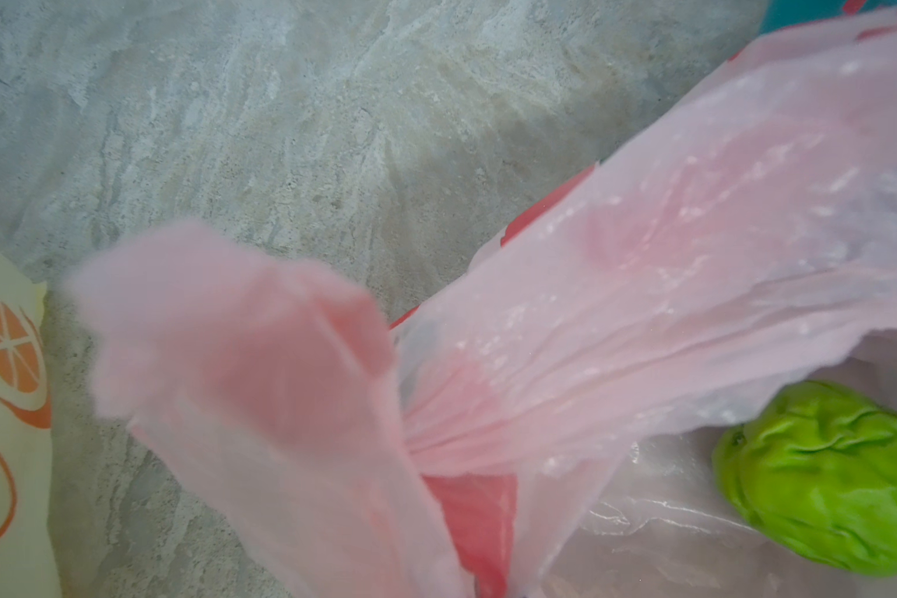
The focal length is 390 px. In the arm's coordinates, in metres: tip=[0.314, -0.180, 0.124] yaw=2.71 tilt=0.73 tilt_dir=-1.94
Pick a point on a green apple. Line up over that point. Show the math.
Green apple: at (832, 475)
Where the gripper would land: (475, 563)
Offset right in the picture ~ 0.130 m
Offset up in the picture ~ 0.016 m
Picture right, in the arm's axes = (cos(yaw), sin(yaw)) = (cos(2.71), sin(2.71)) = (-0.908, 0.418)
Picture up, in the arm's axes = (-sin(yaw), cos(yaw)) = (-0.418, -0.908)
Move = offset right * picture right + offset up * picture up = 0.130 * (-0.908, 0.418) + 0.016 * (-0.418, -0.908) = (-0.125, 0.040) m
New position = tip + move = (0.314, -0.180) + (-0.125, 0.040) = (0.189, -0.140) m
Length of the move = sqrt((-0.125)**2 + 0.040**2) = 0.131 m
Lined up before the move (within 0.02 m)? 0.131 >= 0.02, so no
